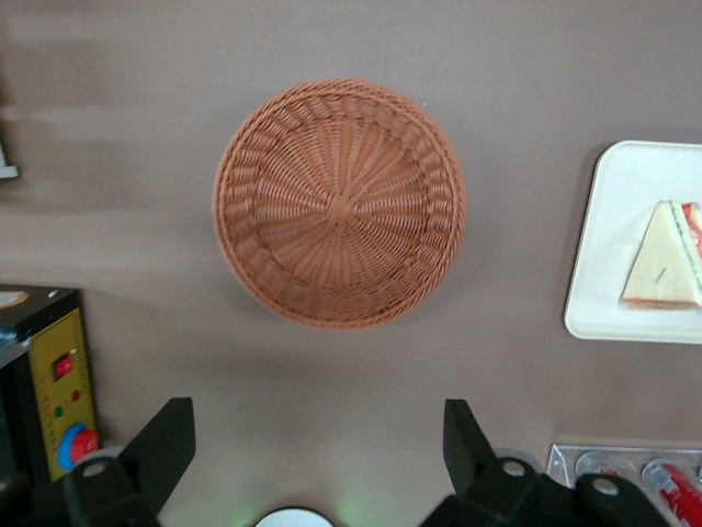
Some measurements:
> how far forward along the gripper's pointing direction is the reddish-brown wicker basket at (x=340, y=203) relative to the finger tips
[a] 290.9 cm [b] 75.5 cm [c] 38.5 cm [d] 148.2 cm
c
